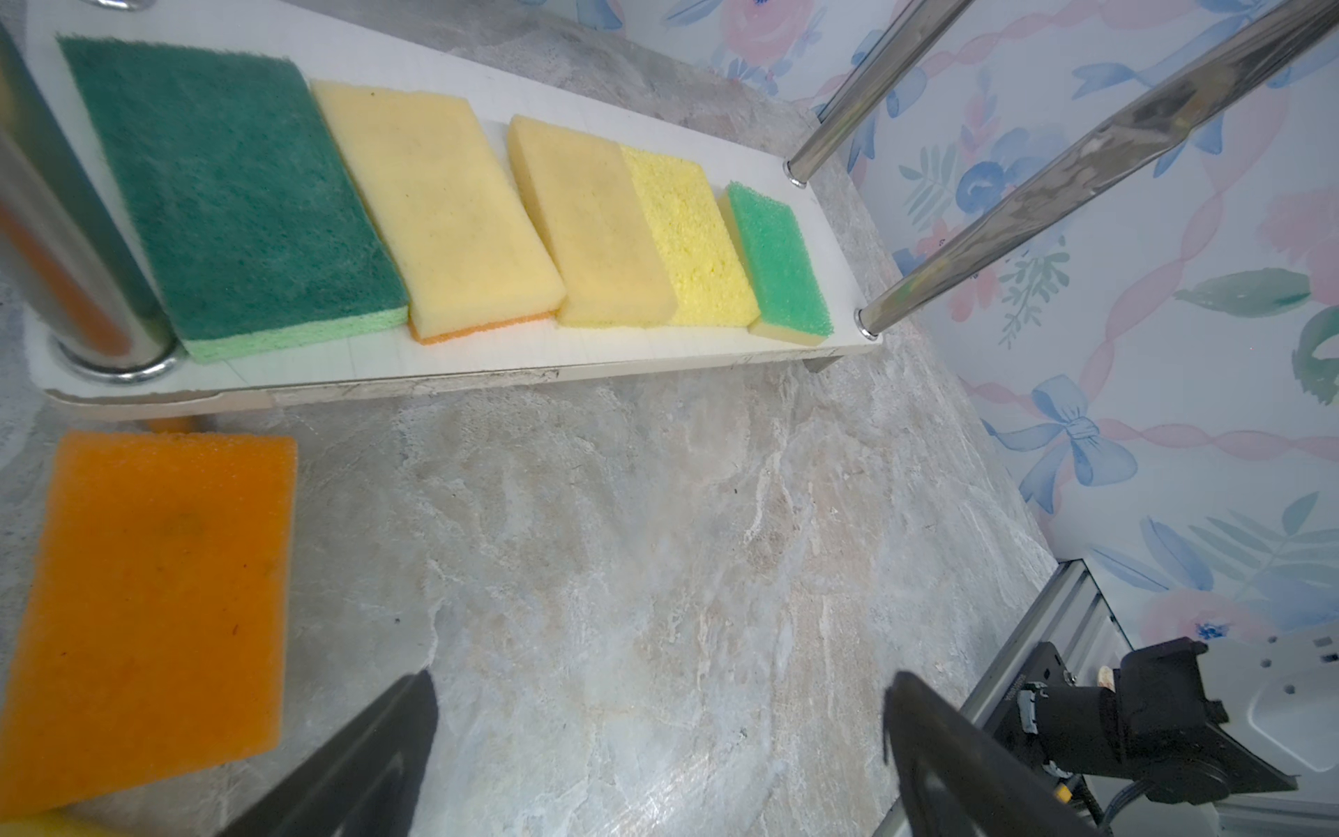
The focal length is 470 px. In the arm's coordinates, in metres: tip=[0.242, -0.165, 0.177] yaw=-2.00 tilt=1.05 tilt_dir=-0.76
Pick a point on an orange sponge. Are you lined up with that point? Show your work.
Orange sponge: at (152, 602)
Going straight down, the gripper lands at: (479, 703)
Gap right in the image ≈ -0.125 m
Gap up in the image ≈ 0.032 m
Image right, in the arm's axes = (cos(yaw), sin(yaw)) = (cos(-2.00), sin(-2.00)) = (-0.416, -0.909)
Image up, in the arm's axes = (-sin(yaw), cos(yaw)) = (0.909, -0.416)
Move = gap right × image right + gap up × image up = -0.125 × (-0.416, -0.909) + 0.032 × (0.909, -0.416) = (0.081, 0.100) m
New position = tip + move = (0.242, -0.165) + (0.081, 0.100) = (0.323, -0.065) m
Distance to move = √(0.081² + 0.100²) = 0.129 m
Lined up (within 0.02 m)? 0.129 ≥ 0.02, so no
